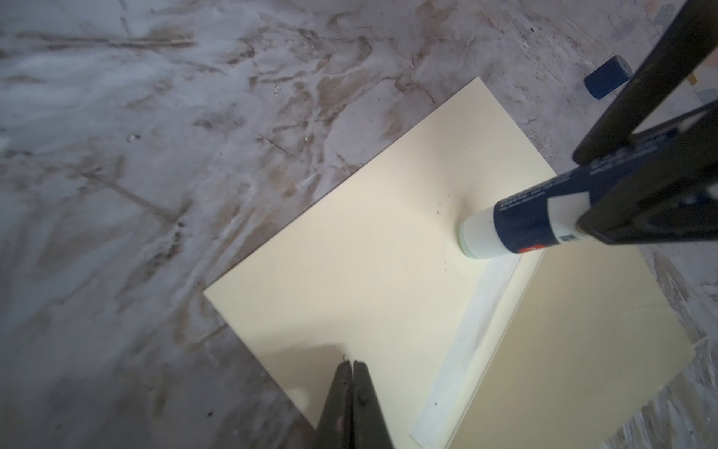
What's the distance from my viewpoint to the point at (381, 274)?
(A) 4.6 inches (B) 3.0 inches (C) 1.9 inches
A
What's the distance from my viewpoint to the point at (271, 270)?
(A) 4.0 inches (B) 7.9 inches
A
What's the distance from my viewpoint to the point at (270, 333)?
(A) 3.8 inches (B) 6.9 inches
A
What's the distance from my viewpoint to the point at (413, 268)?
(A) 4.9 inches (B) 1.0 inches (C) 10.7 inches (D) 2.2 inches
A
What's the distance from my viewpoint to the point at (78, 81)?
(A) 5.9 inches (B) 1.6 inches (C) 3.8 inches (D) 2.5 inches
C
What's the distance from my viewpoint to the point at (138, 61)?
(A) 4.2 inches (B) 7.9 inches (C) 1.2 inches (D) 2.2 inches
A
